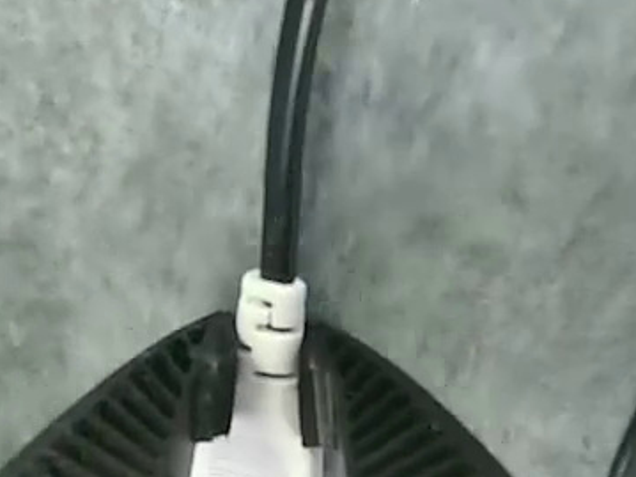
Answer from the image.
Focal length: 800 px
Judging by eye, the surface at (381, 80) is 0.105 meters from the camera.
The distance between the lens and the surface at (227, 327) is 0.115 meters.
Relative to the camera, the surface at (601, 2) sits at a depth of 0.101 meters.
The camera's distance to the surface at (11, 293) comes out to 0.119 meters.
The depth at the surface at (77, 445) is 0.096 meters.
